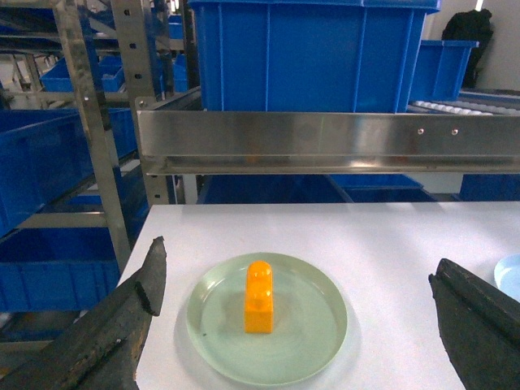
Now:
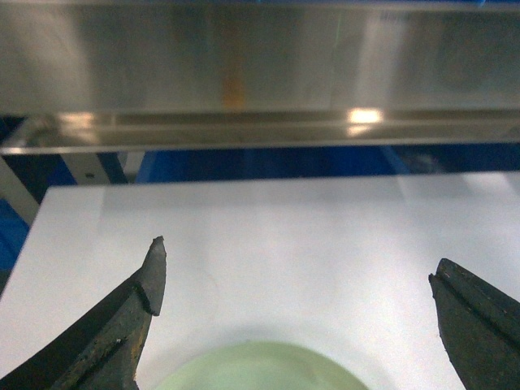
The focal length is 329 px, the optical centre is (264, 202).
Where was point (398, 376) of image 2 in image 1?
[338, 276]
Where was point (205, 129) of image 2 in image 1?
[242, 167]
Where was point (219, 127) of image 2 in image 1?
[249, 165]
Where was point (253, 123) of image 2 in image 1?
[265, 163]
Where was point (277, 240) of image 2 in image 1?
[277, 227]
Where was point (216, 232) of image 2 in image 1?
[244, 223]
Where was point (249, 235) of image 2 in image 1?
[262, 224]
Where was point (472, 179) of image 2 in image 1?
[391, 204]
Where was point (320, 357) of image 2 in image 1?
[297, 261]
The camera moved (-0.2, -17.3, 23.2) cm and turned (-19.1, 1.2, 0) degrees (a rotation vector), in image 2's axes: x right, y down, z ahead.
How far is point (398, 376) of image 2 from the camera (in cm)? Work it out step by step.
Match in image 1: (338, 276)
Lens distortion: small
Corrected for the turn = (338, 276) rotated by (19.1, -1.2, 0) degrees = (329, 165)
Disparity in y = 165 - 376 = -211 px
Pixels from centre = 165 - 202 = -37 px
Depth = (focal length * move down - pixels from centre * move ahead) / disparity = (329 * (-17.3) - (-37) * 23.2) / (-211) = (-5691.7 - (-858.4)) / (-211) = -4833.3 / (-211) = 22.9 cm
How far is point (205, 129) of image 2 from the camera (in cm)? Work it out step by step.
Match in image 1: (242, 167)
Lens distortion: small
Corrected for the turn = (242, 167) rotated by (19.1, -1.2, 0) degrees = (232, 47)
Disparity in y = 47 - 129 = -82 px
Pixels from centre = 47 - 202 = -155 px
Depth = (focal length * move down - pixels from centre * move ahead) / disparity = (329 * (-17.3) - (-155) * 23.2) / (-82) = (-5691.7 - (-3596)) / (-82) = -2095.7 / (-82) = 25.6 cm
